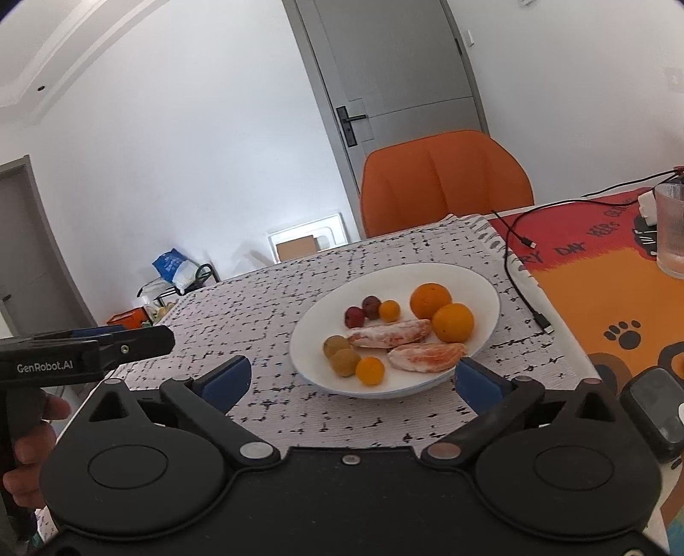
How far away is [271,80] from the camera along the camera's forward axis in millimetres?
1489

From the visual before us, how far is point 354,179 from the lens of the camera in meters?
1.72

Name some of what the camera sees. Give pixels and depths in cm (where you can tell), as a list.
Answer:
- black cable (506, 261)
- orange mat (606, 295): 26.5 cm
- white plate (478, 282): 30.4 cm

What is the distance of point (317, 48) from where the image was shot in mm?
1389

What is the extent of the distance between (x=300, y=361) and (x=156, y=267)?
1928 mm

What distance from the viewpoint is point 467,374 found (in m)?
0.11

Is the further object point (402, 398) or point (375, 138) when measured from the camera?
point (375, 138)

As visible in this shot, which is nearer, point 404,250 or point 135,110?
point 404,250

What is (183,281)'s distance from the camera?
182.6cm

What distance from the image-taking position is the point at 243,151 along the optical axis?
5.517ft

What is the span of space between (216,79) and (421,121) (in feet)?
4.01

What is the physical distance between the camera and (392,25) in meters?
1.31

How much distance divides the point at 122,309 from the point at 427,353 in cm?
283.1

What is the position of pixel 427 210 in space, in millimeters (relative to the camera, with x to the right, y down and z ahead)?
(202, -191, 820)

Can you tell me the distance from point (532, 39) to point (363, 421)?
4.030 ft

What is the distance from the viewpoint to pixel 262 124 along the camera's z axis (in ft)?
5.28

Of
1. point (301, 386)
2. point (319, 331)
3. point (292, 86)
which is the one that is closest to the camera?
point (301, 386)

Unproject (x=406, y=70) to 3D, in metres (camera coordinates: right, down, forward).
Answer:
(0.298, -1.138, 1.426)
